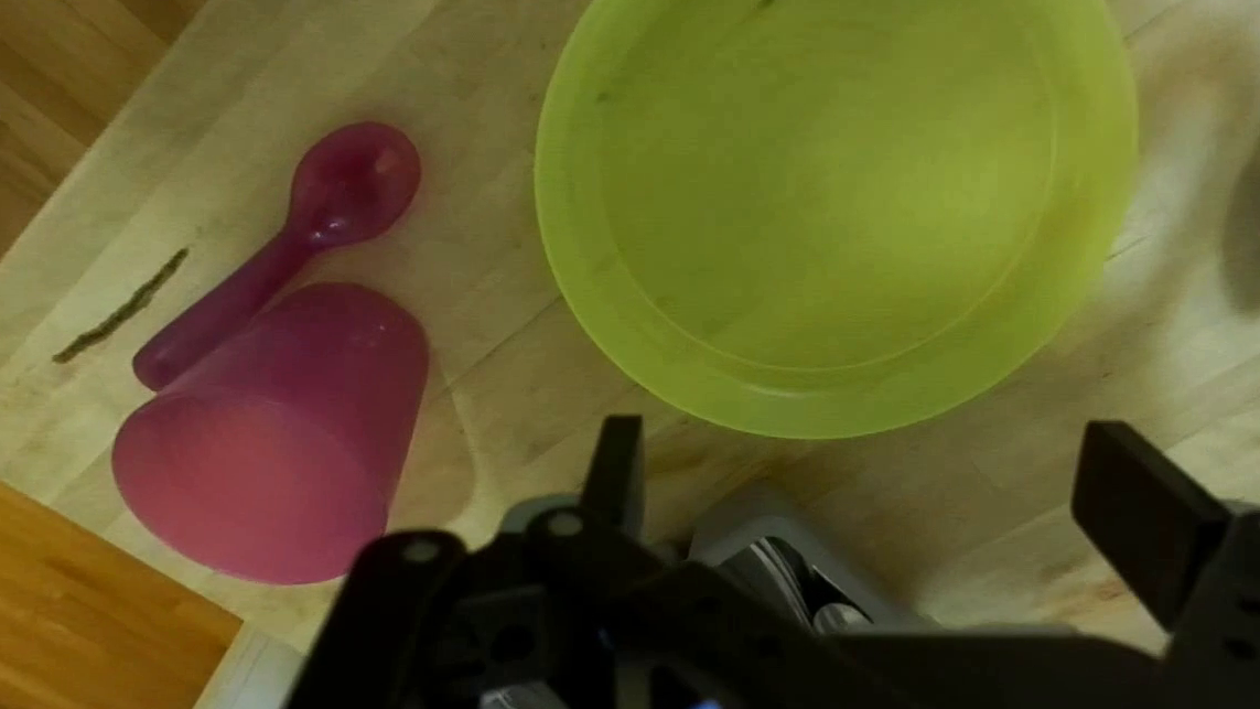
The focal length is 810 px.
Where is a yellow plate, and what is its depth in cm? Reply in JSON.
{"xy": [836, 199], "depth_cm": 27.2}
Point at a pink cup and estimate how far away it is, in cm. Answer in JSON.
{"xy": [275, 459], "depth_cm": 22.8}
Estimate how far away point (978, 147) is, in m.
0.262
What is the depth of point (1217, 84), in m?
0.251
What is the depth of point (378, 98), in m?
0.254
